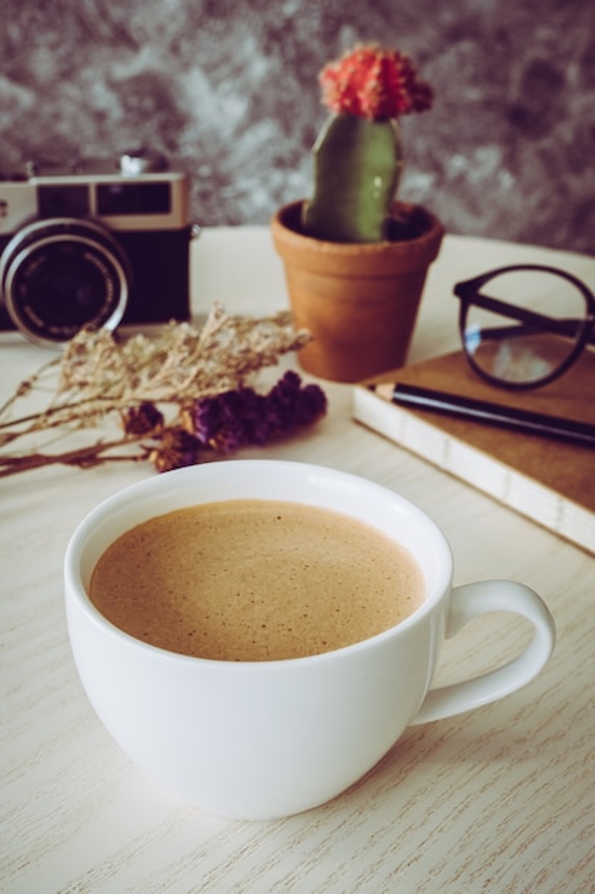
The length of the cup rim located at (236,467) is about 101mm.
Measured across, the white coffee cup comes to 87mm.
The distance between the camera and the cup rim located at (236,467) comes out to 418mm.
